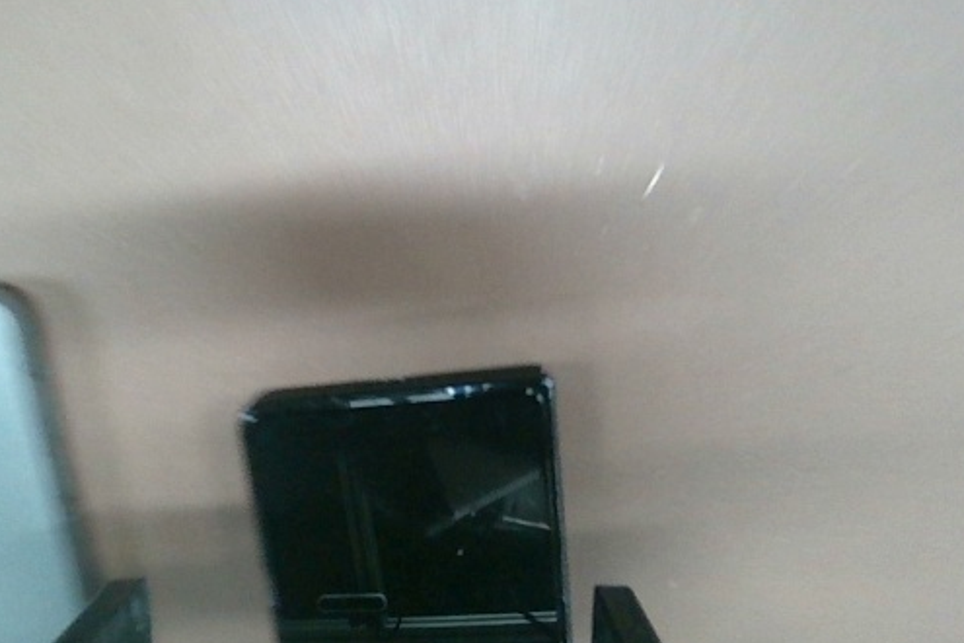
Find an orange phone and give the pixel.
orange phone not found
